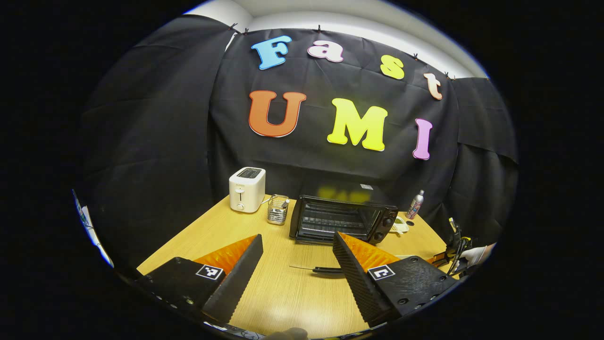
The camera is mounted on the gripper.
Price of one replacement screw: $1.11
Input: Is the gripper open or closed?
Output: It is open.
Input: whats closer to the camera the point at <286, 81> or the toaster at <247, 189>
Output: The toaster at <247, 189>.
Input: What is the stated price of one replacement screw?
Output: The stated price of one replacement screw is $1.11.
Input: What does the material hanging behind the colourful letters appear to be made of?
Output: It appears to be made of black fabric.
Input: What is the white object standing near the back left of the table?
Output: A toaster.
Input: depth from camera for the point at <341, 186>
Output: 51.1 centimeters.
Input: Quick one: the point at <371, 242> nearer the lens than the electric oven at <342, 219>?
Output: Yes.
